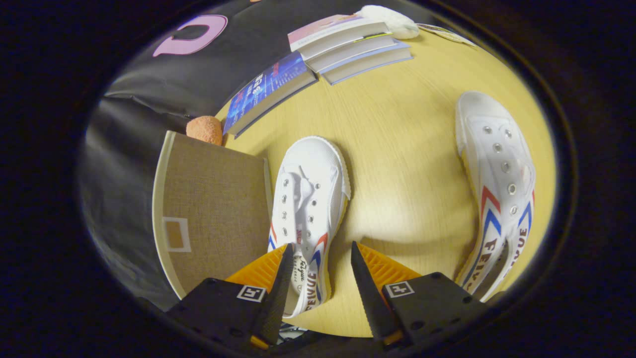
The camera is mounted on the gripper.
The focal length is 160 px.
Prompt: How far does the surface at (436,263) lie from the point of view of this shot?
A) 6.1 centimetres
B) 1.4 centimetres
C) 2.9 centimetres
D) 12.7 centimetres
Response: D

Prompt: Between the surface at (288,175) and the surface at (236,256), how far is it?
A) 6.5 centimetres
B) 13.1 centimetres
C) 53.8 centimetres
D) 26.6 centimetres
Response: B

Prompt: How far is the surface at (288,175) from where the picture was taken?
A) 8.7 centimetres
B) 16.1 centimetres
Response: B

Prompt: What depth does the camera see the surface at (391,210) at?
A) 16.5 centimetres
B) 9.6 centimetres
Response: A

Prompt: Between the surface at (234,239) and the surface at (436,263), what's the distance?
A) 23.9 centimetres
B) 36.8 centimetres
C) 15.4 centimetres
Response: A

